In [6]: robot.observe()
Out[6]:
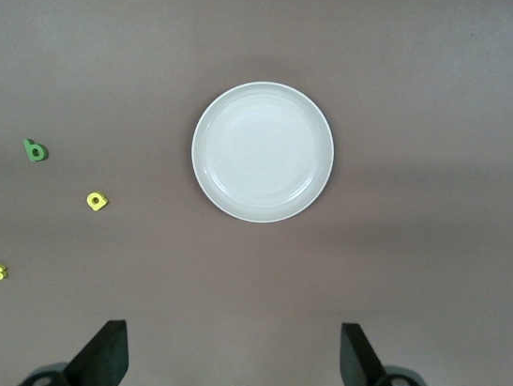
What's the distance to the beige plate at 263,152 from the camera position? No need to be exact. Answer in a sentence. The z-distance from the camera to the beige plate at 263,152 is 527 mm.
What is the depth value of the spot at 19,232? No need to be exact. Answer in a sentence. The distance from the camera to the spot at 19,232 is 570 mm.
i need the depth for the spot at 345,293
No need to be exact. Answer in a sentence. The camera depth at the spot at 345,293 is 592 mm.
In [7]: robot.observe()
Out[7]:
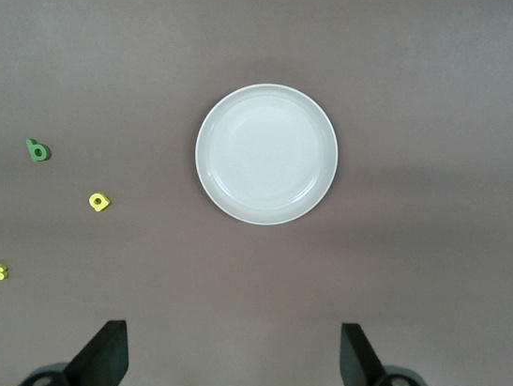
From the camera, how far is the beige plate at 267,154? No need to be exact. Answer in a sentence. The distance from the camera to the beige plate at 267,154 is 524 mm.
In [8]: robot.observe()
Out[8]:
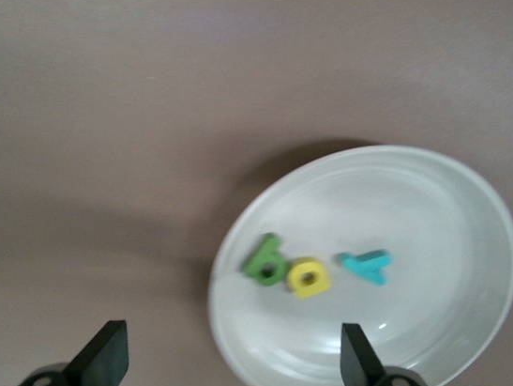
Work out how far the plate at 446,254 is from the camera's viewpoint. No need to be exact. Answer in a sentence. Relative to the camera, the plate at 446,254 sits at a depth of 242 mm.
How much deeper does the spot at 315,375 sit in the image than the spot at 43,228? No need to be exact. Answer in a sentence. From the camera, the spot at 315,375 is more distant than the spot at 43,228 by 36 mm.
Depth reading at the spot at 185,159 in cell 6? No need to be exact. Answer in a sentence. From the look of it, the spot at 185,159 in cell 6 is 536 mm from the camera.
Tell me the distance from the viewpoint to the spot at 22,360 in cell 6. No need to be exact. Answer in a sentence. From where the picture was taken, the spot at 22,360 in cell 6 is about 634 mm away.
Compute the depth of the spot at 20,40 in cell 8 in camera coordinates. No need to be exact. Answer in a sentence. In camera coordinates, the spot at 20,40 in cell 8 has a depth of 195 mm.
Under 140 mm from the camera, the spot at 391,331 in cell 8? no
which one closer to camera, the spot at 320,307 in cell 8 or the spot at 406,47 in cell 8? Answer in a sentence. Weighing the spot at 320,307 in cell 8 against the spot at 406,47 in cell 8 for camera distance, the nearer is the spot at 406,47 in cell 8.
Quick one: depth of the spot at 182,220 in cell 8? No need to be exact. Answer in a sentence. From the lens, the spot at 182,220 in cell 8 is about 232 mm away.
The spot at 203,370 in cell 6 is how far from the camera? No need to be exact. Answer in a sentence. The distance from the camera to the spot at 203,370 in cell 6 is 637 mm.
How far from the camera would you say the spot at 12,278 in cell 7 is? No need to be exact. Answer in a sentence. The distance between the lens and the spot at 12,278 in cell 7 is 588 mm.
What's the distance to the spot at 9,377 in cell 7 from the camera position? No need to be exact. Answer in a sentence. The depth of the spot at 9,377 in cell 7 is 640 mm.
